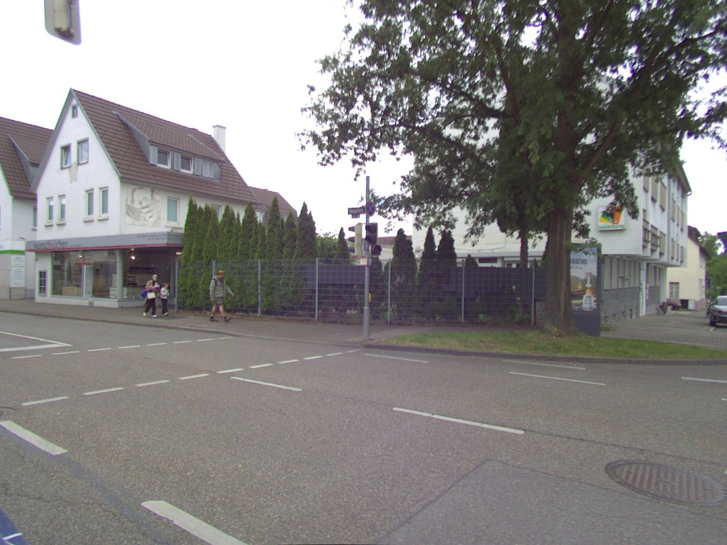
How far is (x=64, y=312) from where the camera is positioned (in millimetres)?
20551

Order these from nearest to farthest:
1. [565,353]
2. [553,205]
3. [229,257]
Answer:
[565,353]
[553,205]
[229,257]

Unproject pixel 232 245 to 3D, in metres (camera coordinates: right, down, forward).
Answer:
(-5.13, -1.04, 17.38)

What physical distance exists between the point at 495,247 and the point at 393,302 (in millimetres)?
10695

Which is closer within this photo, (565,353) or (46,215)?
(565,353)

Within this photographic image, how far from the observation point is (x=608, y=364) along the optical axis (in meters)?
9.39

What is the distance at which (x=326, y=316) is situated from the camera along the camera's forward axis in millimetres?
15918

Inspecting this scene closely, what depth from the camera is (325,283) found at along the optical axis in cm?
1541

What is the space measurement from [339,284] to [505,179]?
617 centimetres

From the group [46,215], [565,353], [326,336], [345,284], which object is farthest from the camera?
[46,215]

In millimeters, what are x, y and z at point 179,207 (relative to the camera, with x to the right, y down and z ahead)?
(-10163, -3498, 24450)

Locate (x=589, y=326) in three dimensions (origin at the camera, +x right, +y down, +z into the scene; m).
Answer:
(6.17, 1.44, 12.85)

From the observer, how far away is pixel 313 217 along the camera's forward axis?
16159 mm

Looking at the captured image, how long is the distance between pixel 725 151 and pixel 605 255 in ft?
13.1

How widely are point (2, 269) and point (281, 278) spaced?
24220 millimetres

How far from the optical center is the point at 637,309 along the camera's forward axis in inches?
1192

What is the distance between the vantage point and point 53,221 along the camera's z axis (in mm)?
25051

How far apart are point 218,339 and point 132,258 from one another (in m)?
18.7

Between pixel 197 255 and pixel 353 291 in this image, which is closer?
pixel 353 291

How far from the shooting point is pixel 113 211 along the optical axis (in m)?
21.7

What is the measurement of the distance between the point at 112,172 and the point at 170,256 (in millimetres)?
6807

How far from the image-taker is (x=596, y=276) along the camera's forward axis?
42.4ft

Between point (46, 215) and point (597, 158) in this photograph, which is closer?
point (597, 158)
